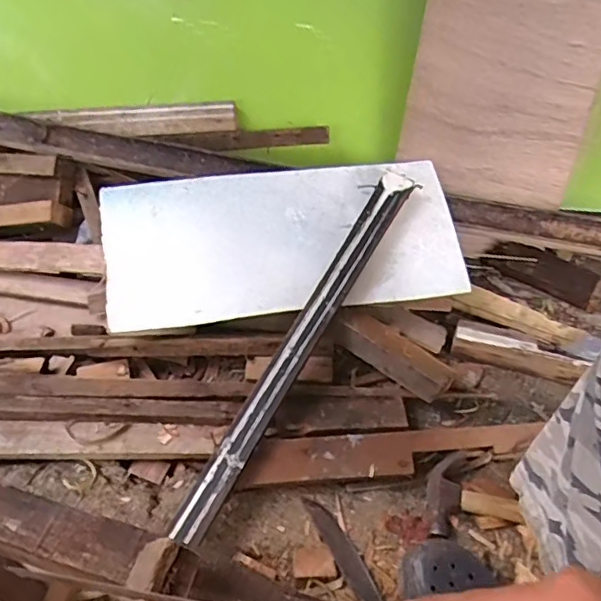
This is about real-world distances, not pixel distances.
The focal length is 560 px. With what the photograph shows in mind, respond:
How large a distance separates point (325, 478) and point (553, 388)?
1.391ft

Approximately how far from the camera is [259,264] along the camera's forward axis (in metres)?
0.928

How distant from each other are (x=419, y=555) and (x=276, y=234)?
1.777 ft

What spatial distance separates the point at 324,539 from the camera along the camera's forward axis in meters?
0.776

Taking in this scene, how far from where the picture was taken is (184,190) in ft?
3.180

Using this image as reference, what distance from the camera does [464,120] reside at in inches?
40.06

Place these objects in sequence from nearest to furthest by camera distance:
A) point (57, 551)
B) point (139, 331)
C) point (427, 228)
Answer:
1. point (57, 551)
2. point (139, 331)
3. point (427, 228)

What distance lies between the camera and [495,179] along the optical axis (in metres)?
1.060

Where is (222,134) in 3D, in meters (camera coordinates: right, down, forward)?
(-0.151, -0.320, 1.077)

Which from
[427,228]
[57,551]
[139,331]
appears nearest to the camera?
[57,551]

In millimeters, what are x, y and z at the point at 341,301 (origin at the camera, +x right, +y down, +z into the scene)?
(65, 2, 873)

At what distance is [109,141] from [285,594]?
87.5 centimetres

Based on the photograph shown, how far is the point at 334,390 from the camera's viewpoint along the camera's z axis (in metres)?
0.889

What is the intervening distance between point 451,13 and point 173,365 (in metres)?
0.745

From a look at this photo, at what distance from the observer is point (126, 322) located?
0.887 metres

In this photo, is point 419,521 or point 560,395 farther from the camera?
point 560,395

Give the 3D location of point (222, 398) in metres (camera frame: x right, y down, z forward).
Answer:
(-0.122, 0.153, 0.874)

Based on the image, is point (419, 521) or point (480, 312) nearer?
point (419, 521)

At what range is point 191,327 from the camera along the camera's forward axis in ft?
2.959

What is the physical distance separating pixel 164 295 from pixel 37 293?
286 mm

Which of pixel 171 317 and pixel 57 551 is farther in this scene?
pixel 171 317

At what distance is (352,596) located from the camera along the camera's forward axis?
724mm

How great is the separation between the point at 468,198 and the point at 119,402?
0.699m
